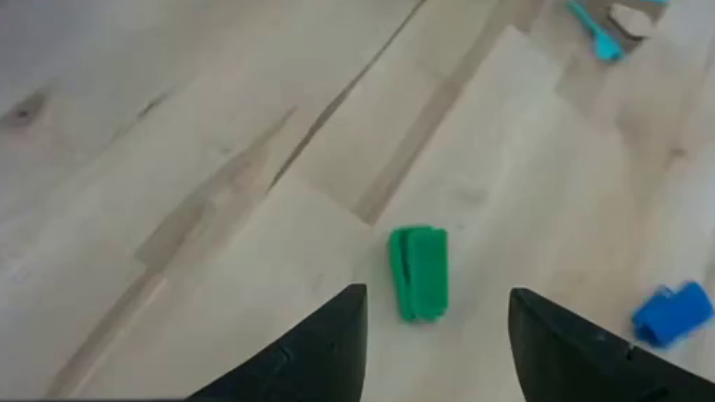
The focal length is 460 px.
What distance along the pointing axis separates the jaws from the small green plastic stapler at pixel <421, 271>? Reply in plain English. The small green plastic stapler at pixel <421, 271> lies ahead of the gripper tips, along the gripper axis, by 7.2cm.
Check whether the end effector's approach axis comes within 1cm of the small green plastic stapler at pixel <421, 271>. (yes/no) no
